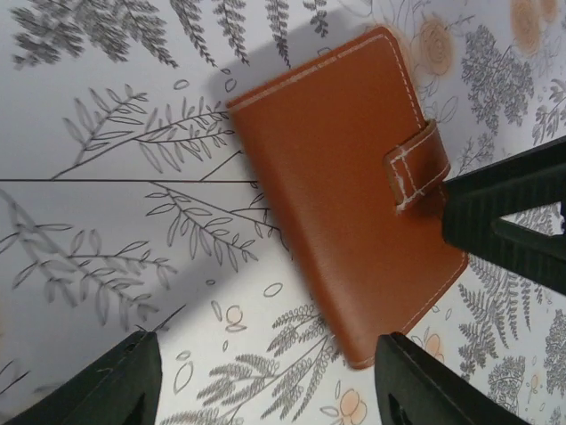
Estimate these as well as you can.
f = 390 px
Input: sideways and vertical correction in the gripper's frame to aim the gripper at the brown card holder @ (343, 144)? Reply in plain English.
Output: The sideways and vertical offset from the gripper's axis to the brown card holder @ (343, 144) is 2.4 centimetres right and 3.8 centimetres up.
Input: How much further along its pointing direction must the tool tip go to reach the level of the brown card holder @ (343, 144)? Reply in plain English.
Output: The gripper's remaining advance to be level with the brown card holder @ (343, 144) is 5.5 centimetres.
